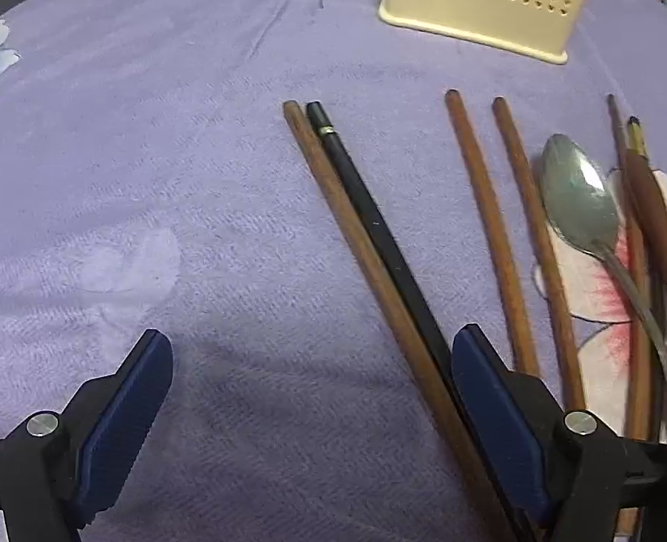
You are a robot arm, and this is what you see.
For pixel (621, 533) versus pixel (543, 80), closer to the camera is pixel (621, 533).
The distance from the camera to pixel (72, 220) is 15.2 centimetres.
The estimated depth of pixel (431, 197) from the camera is 17.3 centimetres.
